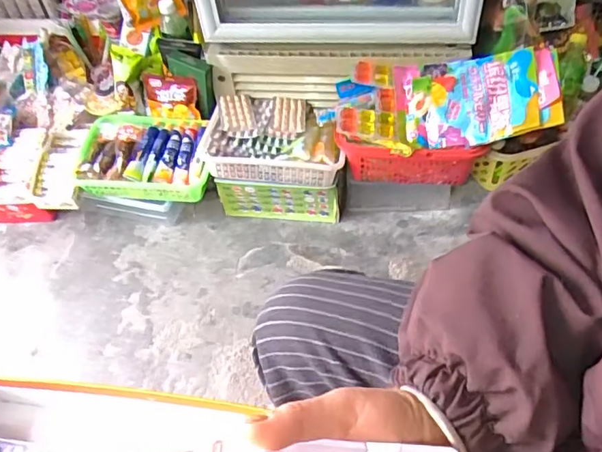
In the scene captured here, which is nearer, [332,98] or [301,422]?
[301,422]

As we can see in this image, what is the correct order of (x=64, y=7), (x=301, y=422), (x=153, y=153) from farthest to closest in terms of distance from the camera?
(x=64, y=7), (x=153, y=153), (x=301, y=422)

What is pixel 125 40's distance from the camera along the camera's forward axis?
1139 millimetres

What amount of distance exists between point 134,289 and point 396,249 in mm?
508

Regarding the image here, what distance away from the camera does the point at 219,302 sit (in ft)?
3.240

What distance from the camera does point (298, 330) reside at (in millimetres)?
487

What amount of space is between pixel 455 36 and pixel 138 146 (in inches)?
25.13

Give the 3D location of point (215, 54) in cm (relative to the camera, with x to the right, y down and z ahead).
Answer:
(-16.6, -33.1, 103.0)

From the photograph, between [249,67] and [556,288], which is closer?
[556,288]

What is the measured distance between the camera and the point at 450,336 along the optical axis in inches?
11.45

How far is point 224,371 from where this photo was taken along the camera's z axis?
0.901 metres

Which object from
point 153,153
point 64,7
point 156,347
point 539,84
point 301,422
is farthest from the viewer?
point 64,7

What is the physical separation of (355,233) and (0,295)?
70.9 cm

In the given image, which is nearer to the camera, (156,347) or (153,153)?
(156,347)

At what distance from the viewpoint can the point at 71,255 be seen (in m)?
1.081

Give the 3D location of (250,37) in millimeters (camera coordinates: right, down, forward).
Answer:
(-95, -356, 1001)

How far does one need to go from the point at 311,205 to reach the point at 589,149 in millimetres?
755

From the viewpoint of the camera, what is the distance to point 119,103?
109.8 centimetres

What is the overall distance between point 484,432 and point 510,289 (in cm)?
8.1

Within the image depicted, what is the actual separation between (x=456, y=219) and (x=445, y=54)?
320 mm

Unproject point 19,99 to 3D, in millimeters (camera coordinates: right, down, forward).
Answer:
(-610, -274, 1174)

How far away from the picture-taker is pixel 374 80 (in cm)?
96.8

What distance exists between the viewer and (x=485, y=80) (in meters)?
0.896
